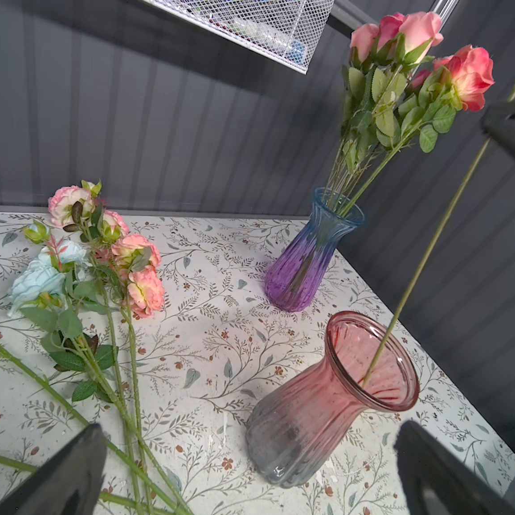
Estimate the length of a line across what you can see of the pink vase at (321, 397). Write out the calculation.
True span: about 21.7 cm
Edge pixels: (248, 449), (399, 342)
Span in pixels = sqrt((399 - 248)^2 + (449 - 342)^2) = 185 px
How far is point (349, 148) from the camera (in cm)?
46.7
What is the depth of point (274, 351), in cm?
52.6
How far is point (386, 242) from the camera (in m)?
0.832
